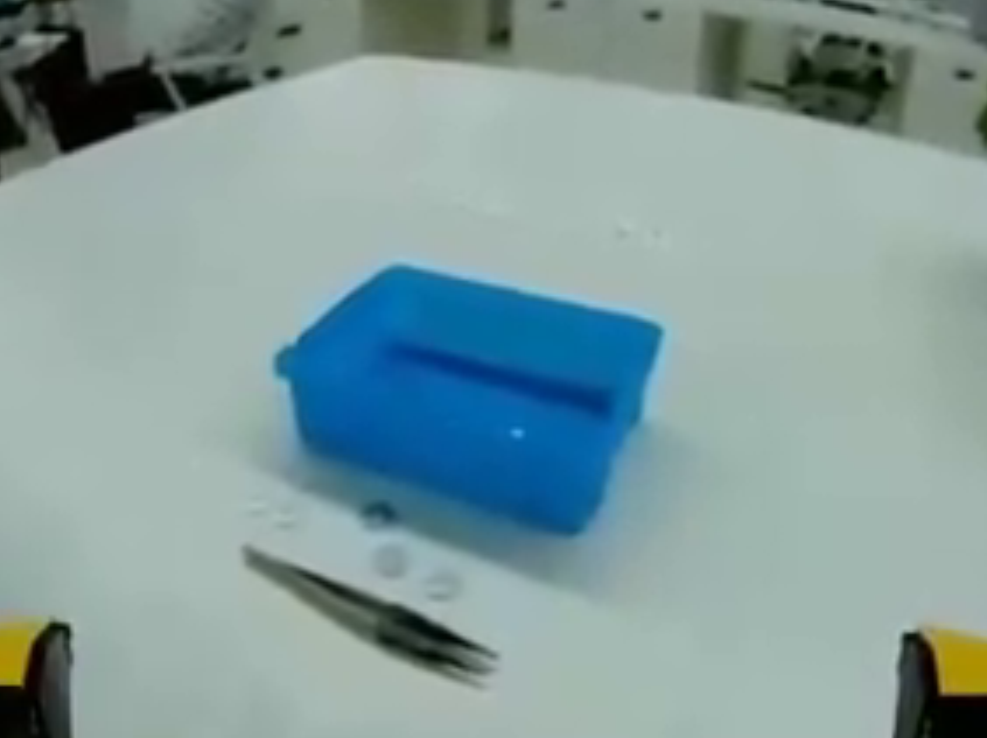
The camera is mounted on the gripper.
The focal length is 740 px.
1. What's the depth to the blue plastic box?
39.9 cm
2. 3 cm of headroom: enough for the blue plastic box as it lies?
No
